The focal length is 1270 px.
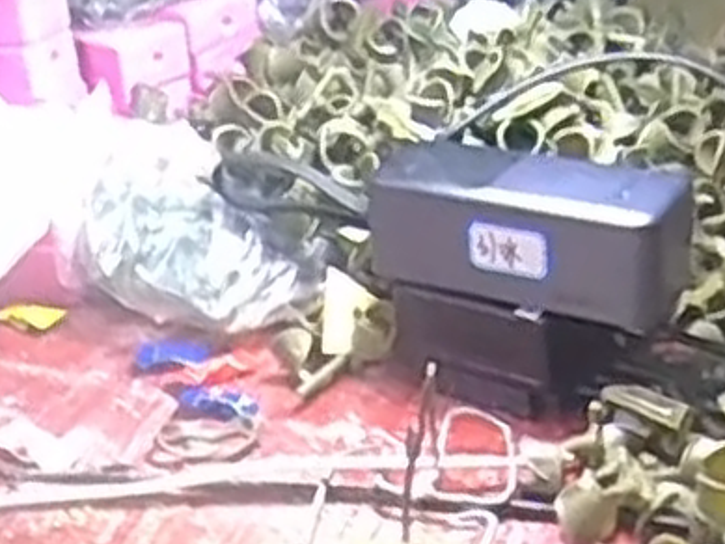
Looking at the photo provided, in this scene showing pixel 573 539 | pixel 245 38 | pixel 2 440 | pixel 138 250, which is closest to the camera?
pixel 573 539

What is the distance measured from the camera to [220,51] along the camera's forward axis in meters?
0.753

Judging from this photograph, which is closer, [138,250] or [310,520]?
[310,520]

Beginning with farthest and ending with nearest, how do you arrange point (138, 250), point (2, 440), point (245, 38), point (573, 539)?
point (245, 38), point (138, 250), point (2, 440), point (573, 539)

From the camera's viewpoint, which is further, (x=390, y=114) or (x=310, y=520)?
(x=390, y=114)

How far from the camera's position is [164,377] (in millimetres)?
594

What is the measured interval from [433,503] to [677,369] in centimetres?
13.9

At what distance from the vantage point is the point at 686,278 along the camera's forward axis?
591 millimetres

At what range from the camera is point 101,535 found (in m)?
0.496

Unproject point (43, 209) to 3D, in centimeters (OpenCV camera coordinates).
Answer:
(-16.0, -3.1, 63.3)

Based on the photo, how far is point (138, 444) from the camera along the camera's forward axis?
0.549 metres

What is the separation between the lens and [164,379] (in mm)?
591

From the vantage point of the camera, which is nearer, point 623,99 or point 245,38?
point 623,99

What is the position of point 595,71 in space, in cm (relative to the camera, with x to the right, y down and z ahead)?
(11.5, -9.9, 62.8)

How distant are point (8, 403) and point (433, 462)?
0.696ft

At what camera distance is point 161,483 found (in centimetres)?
52.1

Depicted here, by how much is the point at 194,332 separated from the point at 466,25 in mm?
245

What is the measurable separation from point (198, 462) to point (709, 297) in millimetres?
232

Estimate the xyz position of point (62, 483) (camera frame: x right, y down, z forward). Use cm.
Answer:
(-12.2, 8.6, 51.8)

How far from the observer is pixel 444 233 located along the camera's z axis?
1.754ft

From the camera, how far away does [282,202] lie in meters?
0.616

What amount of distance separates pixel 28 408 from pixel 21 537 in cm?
9.9
